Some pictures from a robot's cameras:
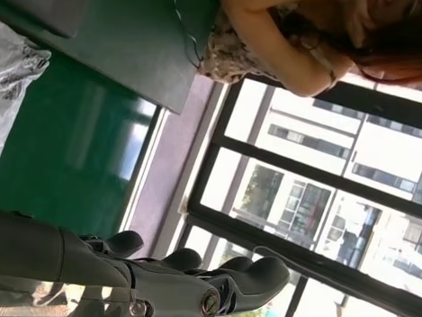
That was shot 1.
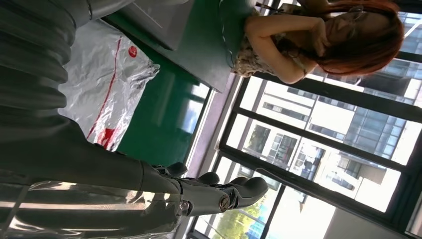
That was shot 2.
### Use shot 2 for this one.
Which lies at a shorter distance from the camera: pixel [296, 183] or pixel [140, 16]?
Pixel [140, 16].

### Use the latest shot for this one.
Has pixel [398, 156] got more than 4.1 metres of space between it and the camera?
No.

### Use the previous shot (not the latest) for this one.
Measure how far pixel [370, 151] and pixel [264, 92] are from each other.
About 0.67 metres.

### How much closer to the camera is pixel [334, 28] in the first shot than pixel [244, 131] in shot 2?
1.73 metres.

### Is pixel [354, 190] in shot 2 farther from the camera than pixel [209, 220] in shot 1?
No.

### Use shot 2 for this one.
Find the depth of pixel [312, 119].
About 2.04 metres.

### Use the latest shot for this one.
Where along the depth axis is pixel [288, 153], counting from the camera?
About 2.12 metres.

